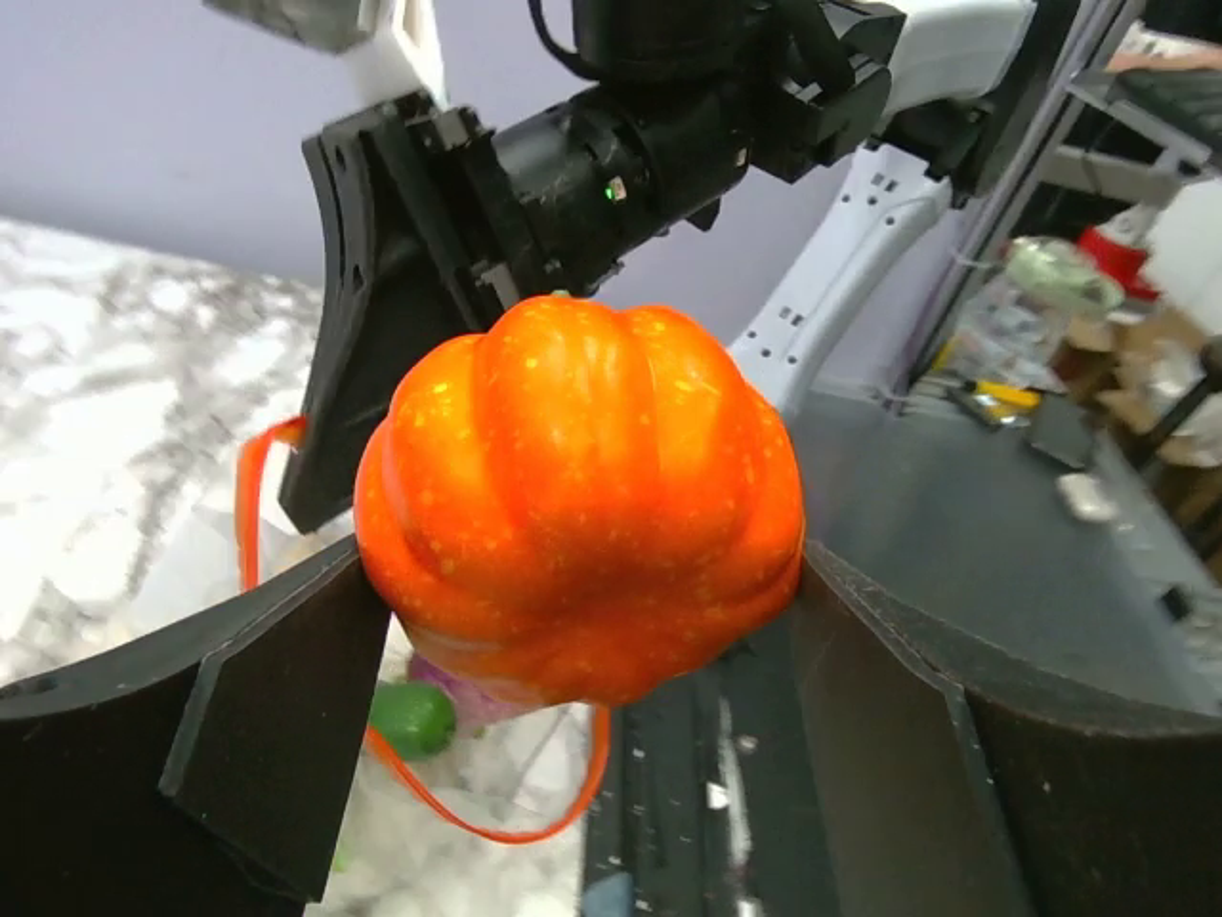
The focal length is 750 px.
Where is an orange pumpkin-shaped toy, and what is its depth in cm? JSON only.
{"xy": [579, 488], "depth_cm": 10.2}
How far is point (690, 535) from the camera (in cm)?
11.3
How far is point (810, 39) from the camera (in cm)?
26.1
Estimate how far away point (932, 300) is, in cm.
77.4
